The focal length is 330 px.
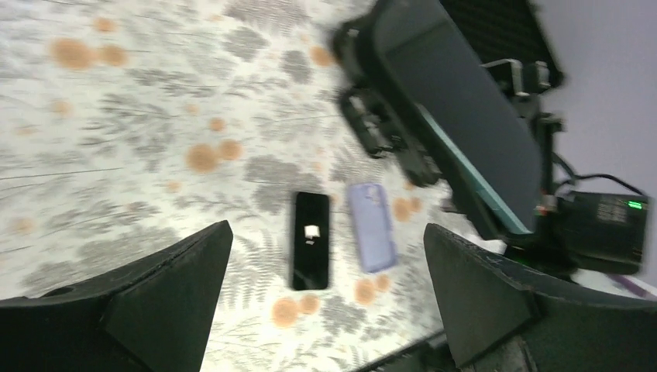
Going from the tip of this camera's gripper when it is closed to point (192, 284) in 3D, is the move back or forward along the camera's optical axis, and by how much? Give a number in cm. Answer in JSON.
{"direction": "back", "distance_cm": 4.0}

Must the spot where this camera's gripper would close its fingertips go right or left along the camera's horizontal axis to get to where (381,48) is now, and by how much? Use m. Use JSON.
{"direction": "right", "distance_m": 0.023}

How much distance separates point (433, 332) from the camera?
61.7 cm

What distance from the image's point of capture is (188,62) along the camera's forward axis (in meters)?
0.453

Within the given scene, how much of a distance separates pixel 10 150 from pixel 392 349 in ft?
1.876

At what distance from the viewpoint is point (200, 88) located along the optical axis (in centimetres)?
45.6

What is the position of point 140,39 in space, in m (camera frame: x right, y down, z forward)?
(-0.244, -0.193, 0.424)

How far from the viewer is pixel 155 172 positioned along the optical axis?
0.405m

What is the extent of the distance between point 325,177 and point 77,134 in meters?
0.330

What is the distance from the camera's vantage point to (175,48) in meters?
0.446

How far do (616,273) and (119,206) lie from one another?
0.501 metres

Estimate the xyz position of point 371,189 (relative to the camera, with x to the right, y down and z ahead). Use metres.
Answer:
(0.074, 0.000, 0.595)

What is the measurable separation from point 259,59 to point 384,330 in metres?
0.484

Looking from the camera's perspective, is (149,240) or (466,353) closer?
(466,353)

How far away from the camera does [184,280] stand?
104mm

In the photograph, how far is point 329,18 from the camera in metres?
0.618

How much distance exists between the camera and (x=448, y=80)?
0.160 meters

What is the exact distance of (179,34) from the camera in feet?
1.488

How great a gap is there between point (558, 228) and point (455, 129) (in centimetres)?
21.1

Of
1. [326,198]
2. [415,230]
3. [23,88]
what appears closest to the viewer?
[23,88]

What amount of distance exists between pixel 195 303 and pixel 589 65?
0.890 meters

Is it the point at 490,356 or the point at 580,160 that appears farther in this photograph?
the point at 580,160

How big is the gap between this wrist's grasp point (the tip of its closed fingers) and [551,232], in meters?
0.261

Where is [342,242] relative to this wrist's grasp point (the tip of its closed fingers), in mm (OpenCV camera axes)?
(23, 67, 390)

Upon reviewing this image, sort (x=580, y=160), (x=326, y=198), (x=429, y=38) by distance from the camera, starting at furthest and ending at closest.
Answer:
(x=580, y=160) → (x=326, y=198) → (x=429, y=38)

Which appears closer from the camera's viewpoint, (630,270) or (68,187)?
(630,270)

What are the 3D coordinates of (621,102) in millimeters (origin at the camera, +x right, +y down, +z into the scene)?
(584, -174, 660)
